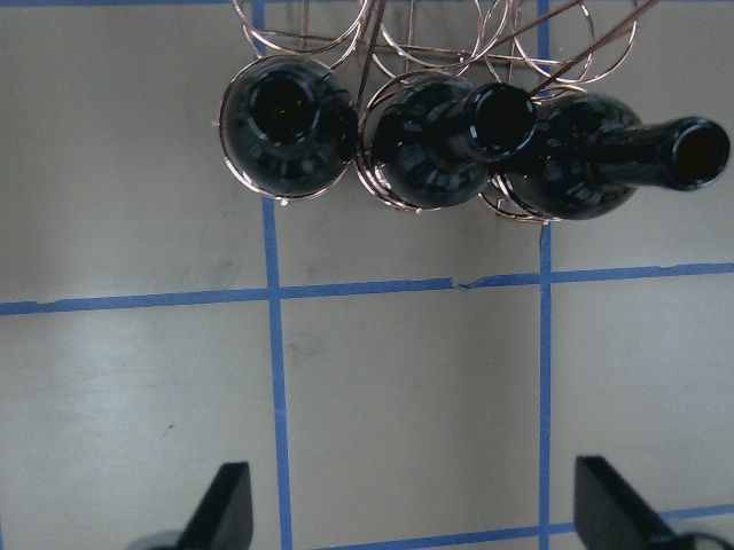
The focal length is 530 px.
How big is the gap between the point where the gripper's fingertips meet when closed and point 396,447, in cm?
33.0

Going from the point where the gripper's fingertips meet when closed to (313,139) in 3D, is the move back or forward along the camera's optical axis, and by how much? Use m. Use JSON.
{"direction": "forward", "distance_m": 0.110}

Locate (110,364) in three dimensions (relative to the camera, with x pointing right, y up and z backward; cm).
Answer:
(-21.9, -7.8, -44.1)

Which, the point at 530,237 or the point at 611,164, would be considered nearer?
the point at 611,164

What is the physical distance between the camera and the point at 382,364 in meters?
0.47

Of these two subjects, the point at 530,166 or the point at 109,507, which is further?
the point at 109,507

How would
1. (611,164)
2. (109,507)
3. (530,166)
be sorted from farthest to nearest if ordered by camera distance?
(109,507)
(530,166)
(611,164)

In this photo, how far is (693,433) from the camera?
1.652 feet

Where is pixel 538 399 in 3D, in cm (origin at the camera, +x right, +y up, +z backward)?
(15.0, -11.7, -48.3)

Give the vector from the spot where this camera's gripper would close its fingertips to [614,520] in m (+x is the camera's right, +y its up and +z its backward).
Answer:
(0.044, 0.003, 0.038)

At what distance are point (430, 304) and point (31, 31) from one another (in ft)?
1.26

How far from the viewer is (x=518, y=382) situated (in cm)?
47.9

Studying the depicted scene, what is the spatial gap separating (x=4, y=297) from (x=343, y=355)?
280mm

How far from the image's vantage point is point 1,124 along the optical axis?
16.24 inches

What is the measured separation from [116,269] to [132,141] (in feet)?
0.34

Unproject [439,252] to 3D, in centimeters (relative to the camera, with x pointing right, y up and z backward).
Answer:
(5.7, 1.6, -45.9)

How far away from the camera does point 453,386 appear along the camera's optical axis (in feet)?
1.55

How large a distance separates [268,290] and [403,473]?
205mm

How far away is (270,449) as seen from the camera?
1.518ft

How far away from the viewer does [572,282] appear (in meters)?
0.47

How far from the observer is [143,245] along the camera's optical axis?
1.422 feet

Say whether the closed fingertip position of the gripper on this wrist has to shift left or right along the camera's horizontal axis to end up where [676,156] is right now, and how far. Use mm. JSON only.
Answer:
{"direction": "right", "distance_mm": 109}

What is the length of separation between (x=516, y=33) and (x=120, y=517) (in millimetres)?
533

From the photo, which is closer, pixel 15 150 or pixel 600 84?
pixel 15 150

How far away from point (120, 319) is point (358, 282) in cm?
19.9

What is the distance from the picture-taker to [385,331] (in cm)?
46.2

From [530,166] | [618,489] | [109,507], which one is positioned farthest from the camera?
[109,507]
